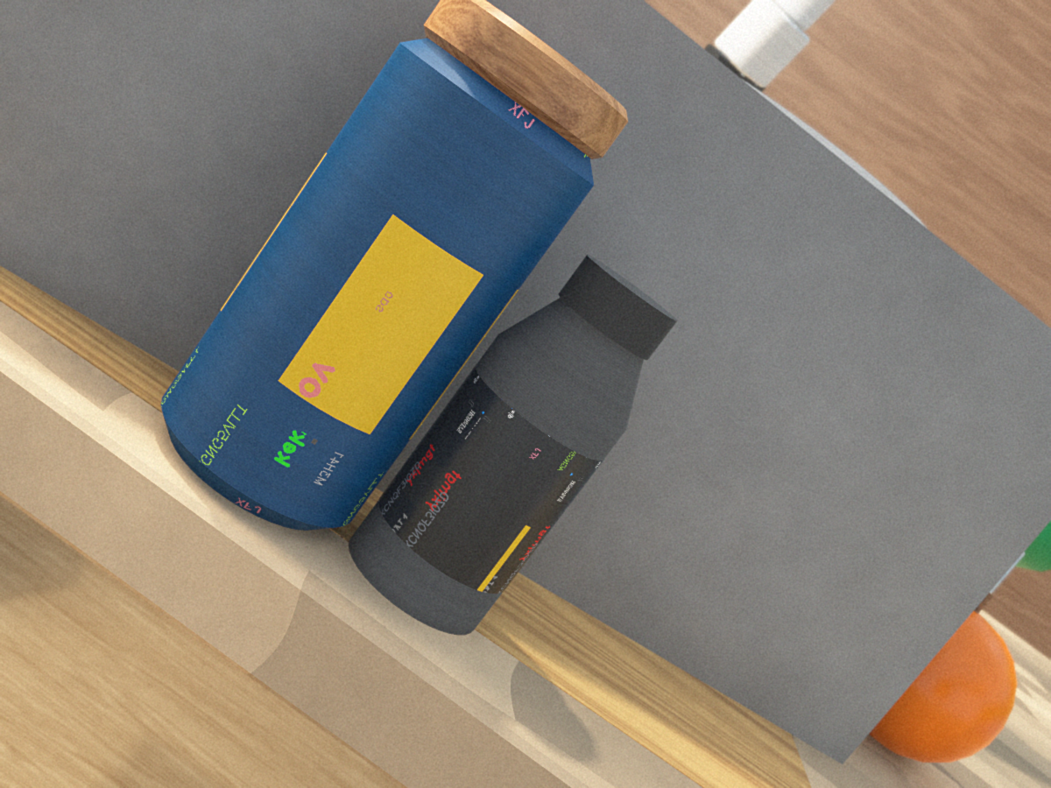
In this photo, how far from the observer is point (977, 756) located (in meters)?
0.621

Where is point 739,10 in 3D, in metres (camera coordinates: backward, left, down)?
(-2.903, -0.513, -0.918)

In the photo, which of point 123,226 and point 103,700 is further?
point 103,700

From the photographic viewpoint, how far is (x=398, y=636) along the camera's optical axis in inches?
12.08

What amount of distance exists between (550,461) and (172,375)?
12.5 cm

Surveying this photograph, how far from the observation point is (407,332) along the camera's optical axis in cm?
29.8

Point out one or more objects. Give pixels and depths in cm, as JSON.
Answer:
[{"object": "bottle", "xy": [511, 451], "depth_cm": 31.1}]

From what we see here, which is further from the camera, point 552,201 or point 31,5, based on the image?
point 31,5

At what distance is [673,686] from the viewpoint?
0.408 m

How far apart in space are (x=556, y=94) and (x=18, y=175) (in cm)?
16.1

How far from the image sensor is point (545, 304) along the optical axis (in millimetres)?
379

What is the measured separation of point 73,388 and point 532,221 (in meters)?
0.125

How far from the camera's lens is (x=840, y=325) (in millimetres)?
397

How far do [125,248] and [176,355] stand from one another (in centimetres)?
3.5

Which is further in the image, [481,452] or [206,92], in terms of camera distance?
[206,92]

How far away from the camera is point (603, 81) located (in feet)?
1.181

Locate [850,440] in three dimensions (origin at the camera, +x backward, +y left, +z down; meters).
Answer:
(-0.411, -0.110, 0.016)

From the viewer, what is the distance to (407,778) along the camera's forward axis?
30.4 cm
